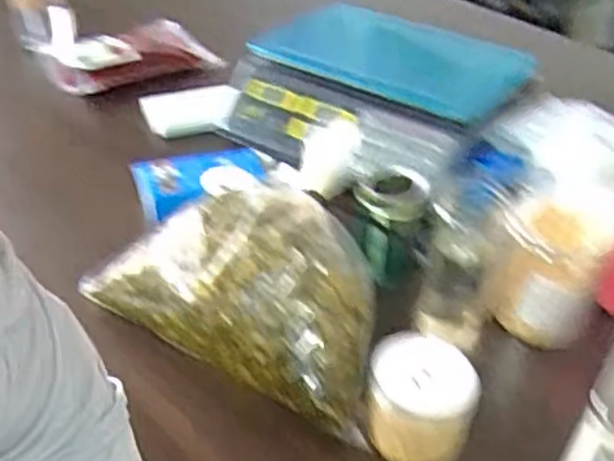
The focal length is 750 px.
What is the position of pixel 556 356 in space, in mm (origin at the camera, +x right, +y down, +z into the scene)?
(246, 125, 740)

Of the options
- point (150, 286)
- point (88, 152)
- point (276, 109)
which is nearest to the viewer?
point (150, 286)

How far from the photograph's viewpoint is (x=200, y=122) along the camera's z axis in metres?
1.050

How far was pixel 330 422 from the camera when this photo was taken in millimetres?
640

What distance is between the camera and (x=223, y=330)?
659mm

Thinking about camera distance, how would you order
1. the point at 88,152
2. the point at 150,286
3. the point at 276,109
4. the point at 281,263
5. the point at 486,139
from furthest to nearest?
the point at 88,152 → the point at 276,109 → the point at 486,139 → the point at 150,286 → the point at 281,263

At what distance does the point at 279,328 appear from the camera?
0.626 m

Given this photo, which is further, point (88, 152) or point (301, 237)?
point (88, 152)

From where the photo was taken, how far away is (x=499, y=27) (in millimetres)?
1514

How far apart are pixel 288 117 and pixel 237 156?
114 mm

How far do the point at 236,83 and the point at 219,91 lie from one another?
1.22 inches

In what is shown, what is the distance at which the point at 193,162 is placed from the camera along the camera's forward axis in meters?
0.898

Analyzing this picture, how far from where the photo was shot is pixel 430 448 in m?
0.612

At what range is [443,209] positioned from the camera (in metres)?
0.648

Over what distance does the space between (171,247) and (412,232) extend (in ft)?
0.810

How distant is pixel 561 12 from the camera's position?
2.127 meters

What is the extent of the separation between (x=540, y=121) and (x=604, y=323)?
0.965 ft

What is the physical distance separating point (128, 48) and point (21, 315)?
990 millimetres

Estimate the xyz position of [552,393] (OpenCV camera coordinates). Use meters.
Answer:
(0.242, 0.160, 0.737)

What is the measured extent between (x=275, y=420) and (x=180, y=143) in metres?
0.526

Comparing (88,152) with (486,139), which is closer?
(486,139)

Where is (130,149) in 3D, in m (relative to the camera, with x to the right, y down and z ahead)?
(-0.272, -0.124, 1.145)

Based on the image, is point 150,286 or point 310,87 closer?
point 150,286
